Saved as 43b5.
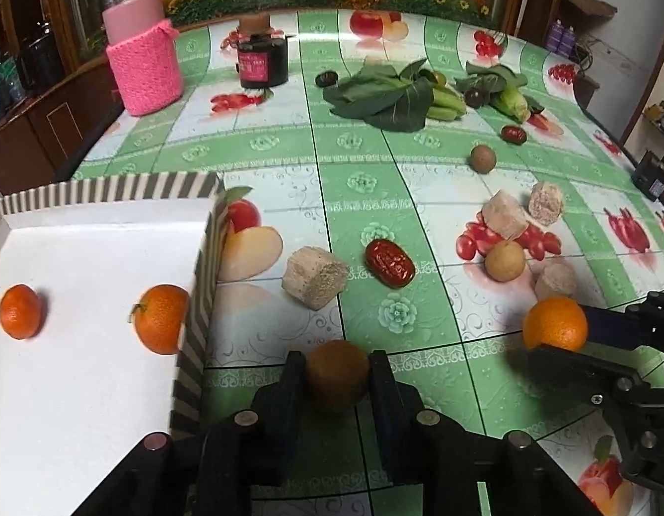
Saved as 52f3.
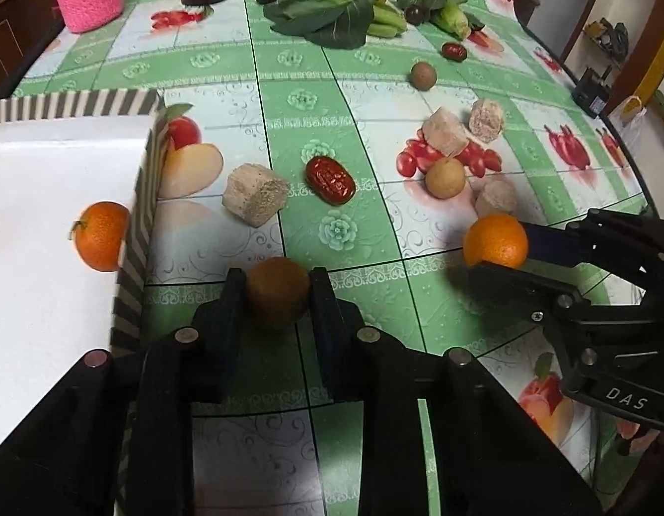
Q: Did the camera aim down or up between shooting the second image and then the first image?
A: Up
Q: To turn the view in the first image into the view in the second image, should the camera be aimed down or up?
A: Down
